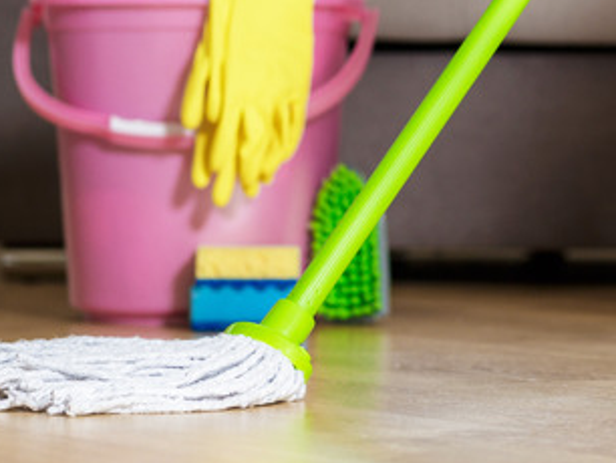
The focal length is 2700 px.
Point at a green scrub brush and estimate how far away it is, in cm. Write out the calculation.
Pixel: (367, 262)
Edges: (335, 168), (365, 319)
Size in the image = sqrt((365 - 335)^2 + (319 - 168)^2) = 154 px
True size ≈ 13.9 cm
Depth = focal length * true size / size in the image = 2700 * 13.9 / 154 = 243.7 cm
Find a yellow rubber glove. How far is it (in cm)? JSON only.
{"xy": [248, 85], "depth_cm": 239.9}
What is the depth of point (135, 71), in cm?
244.6
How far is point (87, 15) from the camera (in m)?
2.46
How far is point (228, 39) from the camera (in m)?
2.40
